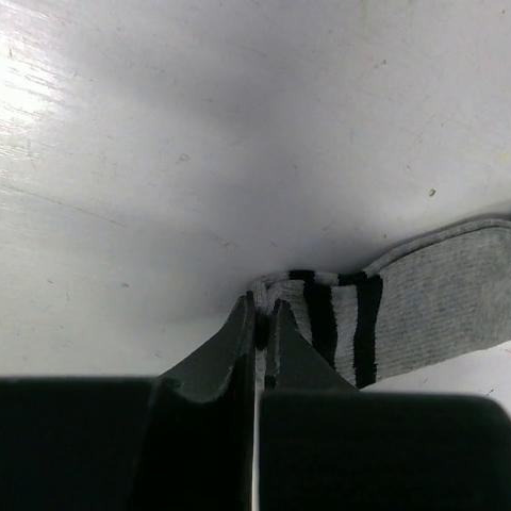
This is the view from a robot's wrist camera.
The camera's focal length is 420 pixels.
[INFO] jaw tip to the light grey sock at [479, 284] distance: 3.6 inches
